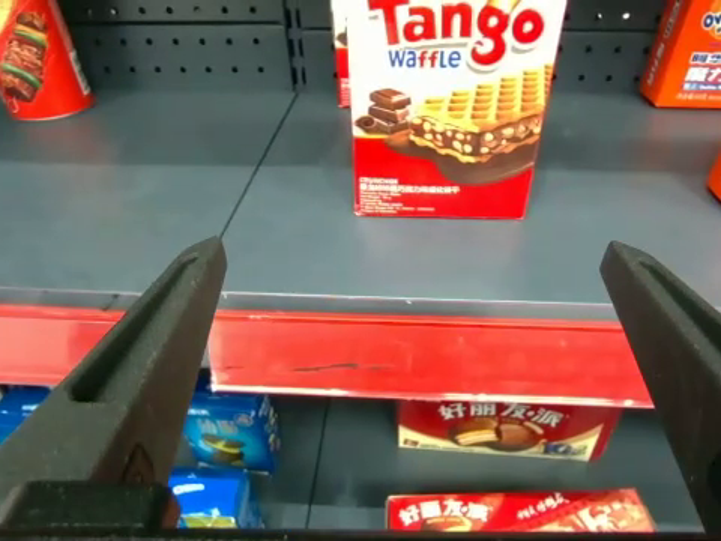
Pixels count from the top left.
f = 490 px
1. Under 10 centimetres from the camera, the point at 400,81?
no
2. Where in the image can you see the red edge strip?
428,353
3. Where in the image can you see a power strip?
This image doesn't seem to have a power strip in it.
